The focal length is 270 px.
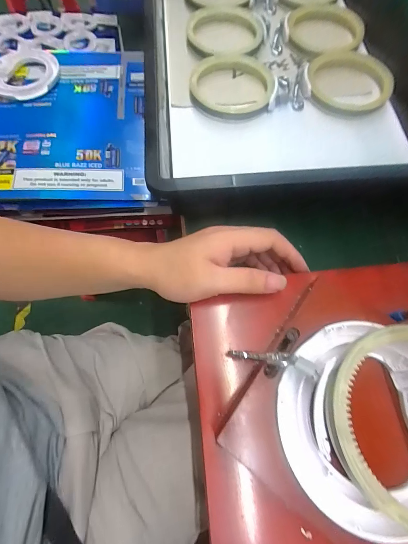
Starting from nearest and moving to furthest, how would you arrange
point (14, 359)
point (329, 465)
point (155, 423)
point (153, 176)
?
point (329, 465) → point (153, 176) → point (155, 423) → point (14, 359)

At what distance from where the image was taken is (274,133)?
0.406 m

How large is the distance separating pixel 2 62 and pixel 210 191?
1.866 ft

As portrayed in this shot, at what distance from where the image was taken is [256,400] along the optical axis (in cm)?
20.1

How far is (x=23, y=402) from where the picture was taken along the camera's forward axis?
356mm

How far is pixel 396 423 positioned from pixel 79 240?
312 millimetres

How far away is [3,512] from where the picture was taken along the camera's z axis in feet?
0.843

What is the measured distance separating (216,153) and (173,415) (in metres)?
0.389

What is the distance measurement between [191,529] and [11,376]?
298 mm

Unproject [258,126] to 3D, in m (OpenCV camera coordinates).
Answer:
(0.081, -0.213, 0.398)

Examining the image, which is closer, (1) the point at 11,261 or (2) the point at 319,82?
(1) the point at 11,261

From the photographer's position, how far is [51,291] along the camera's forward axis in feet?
0.987

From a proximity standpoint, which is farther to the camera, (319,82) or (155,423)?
(319,82)

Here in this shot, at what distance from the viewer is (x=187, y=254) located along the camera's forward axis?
242 mm

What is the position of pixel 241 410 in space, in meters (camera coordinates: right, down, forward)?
(0.027, 0.100, 0.198)

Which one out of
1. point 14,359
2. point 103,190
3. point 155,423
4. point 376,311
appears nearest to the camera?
point 376,311

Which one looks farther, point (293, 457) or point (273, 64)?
point (273, 64)

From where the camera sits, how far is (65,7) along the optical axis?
141.5cm

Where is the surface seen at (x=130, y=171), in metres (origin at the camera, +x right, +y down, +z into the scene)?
(-0.131, -0.180, 0.493)

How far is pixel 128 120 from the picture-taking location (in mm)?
532

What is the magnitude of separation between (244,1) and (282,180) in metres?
0.428

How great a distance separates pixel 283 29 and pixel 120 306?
3.157ft

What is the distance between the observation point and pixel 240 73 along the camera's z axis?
43.0 centimetres
